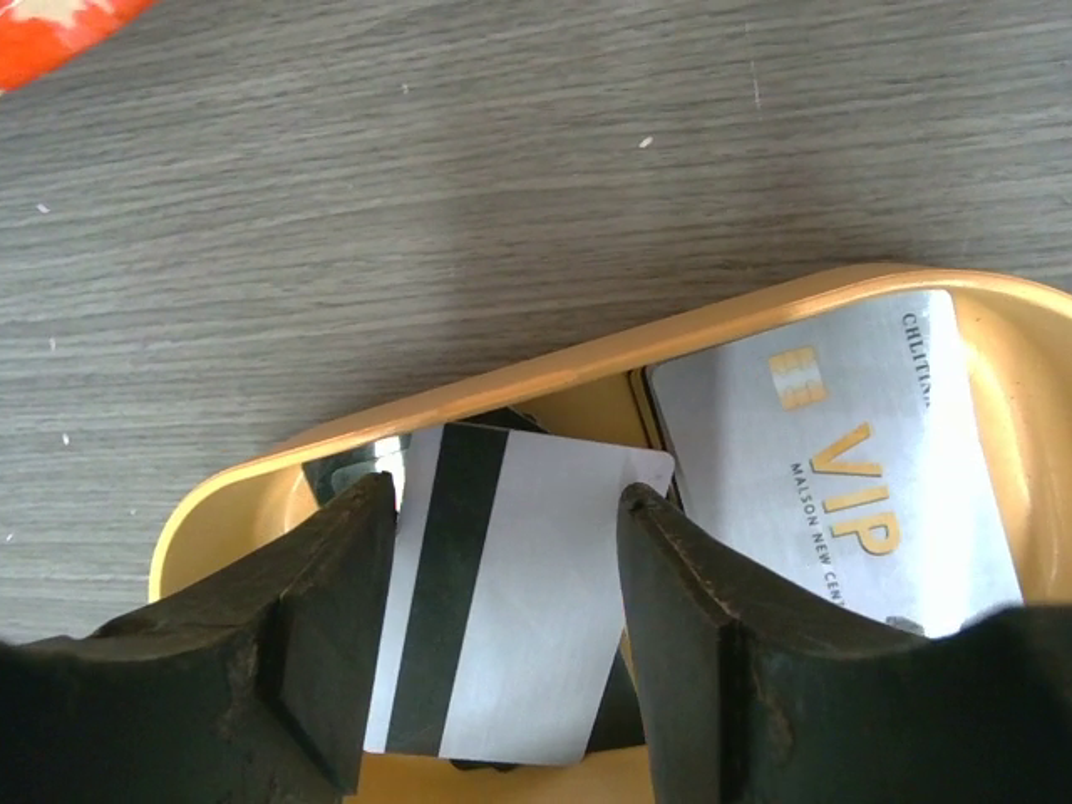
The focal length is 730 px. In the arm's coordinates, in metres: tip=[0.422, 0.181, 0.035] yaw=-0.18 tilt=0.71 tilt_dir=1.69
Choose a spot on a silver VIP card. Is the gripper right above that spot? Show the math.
Silver VIP card: at (816, 414)
Going straight down, the gripper lands at: (507, 495)
Gap right in the picture ~ 0.061 m
Gap up in the picture ~ 0.018 m
Picture right, in the arm's axes = (cos(yaw), sin(yaw)) = (cos(-0.18), sin(-0.18)) = (0.984, -0.179)
Picture up, in the arm's axes = (-sin(yaw), cos(yaw)) = (0.179, 0.984)
Move = gap right * picture right + gap up * picture up = 0.061 * (0.984, -0.179) + 0.018 * (0.179, 0.984) = (0.063, 0.007) m
Target = tip + move = (0.422, 0.181) + (0.063, 0.007) = (0.485, 0.188) m
Distance to move = sqrt(0.063**2 + 0.007**2) = 0.063 m
Lined up (within 0.02 m)? 0.063 >= 0.02, so no
